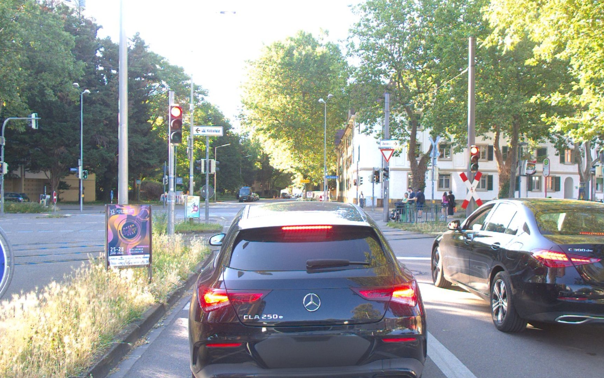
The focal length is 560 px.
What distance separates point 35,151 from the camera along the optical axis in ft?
184

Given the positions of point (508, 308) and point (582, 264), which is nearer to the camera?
point (582, 264)

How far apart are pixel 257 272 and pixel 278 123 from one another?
195 ft

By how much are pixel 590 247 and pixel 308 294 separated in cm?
332

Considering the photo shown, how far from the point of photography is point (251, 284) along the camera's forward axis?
144 inches

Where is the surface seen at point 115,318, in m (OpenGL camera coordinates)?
(-1.92, -1.28, -5.79)

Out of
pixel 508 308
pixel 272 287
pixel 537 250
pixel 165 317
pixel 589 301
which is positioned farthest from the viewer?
pixel 165 317

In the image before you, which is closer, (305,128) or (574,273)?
(574,273)

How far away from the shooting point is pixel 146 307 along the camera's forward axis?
6.76 metres

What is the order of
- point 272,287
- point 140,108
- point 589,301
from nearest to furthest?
point 272,287 < point 589,301 < point 140,108

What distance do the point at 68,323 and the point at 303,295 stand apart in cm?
298

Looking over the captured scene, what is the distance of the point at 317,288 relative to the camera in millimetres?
3565

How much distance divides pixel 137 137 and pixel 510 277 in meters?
55.9

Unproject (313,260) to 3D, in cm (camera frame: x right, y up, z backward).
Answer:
(8, -46, -377)

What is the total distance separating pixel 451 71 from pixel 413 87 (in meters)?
14.7

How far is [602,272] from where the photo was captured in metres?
5.27

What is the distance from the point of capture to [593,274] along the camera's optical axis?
5.30 meters

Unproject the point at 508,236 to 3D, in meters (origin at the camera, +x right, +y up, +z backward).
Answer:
(2.38, -0.52, -6.47)

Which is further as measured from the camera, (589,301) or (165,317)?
(165,317)

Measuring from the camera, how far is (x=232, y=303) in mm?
3700

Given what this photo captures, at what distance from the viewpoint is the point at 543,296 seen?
18.1ft

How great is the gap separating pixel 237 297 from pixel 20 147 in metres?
57.2

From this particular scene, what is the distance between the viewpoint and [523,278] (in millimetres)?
5669
